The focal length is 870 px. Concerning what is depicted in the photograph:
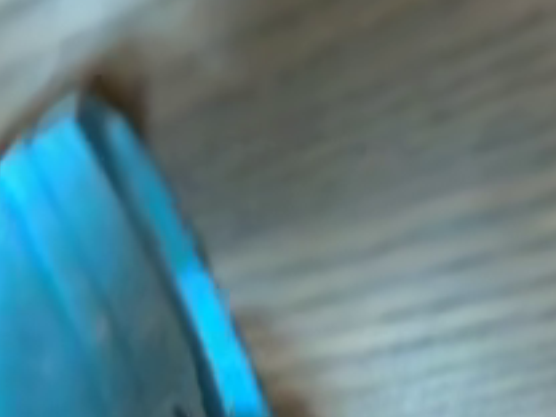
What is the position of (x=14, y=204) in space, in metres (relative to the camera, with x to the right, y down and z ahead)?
(-0.053, -0.001, 0.170)

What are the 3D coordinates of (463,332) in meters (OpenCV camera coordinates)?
(0.040, 0.027, 0.192)

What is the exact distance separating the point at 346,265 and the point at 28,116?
0.07 metres

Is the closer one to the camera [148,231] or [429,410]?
[148,231]

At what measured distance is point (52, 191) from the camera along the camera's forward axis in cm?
16.7

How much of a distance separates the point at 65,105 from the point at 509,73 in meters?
0.08

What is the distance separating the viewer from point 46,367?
175 millimetres

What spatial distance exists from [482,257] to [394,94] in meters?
0.04

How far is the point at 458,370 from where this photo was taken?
0.20 meters

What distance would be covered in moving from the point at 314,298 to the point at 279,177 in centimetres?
2.9

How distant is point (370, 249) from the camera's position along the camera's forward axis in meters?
0.18

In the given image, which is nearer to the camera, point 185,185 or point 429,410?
point 185,185

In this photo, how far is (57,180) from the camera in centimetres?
16.7

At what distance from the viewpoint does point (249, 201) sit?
0.18 meters

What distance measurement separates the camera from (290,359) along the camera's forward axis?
0.637ft

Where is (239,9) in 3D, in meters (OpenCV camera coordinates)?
(-0.008, -0.035, 0.160)

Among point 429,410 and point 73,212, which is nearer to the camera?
point 73,212

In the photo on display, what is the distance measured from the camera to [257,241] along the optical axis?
18.1 cm

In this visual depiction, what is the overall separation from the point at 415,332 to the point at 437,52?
6.1 centimetres

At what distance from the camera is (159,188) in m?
0.17

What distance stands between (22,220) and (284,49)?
0.06 m
